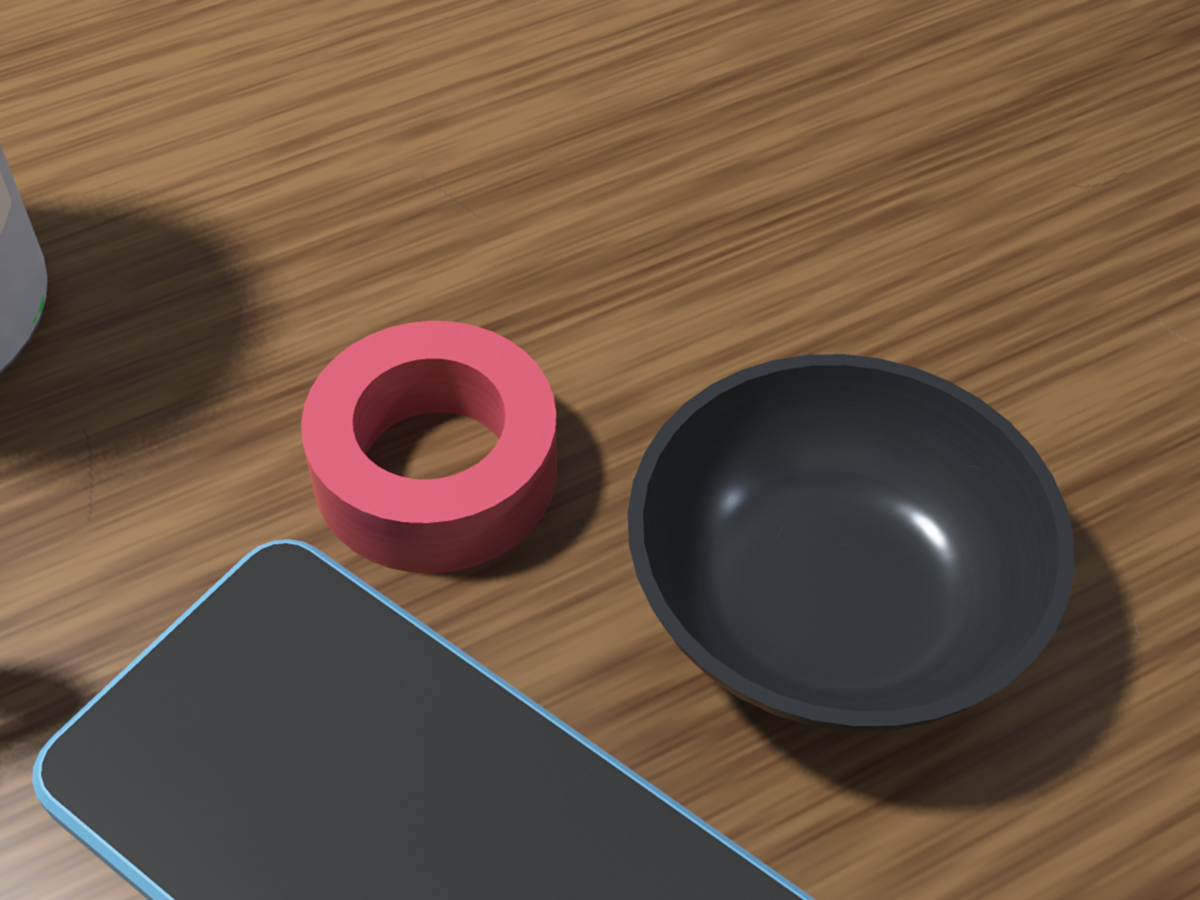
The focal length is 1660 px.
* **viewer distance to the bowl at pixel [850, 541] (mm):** 348
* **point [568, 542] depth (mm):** 352
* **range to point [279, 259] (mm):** 400
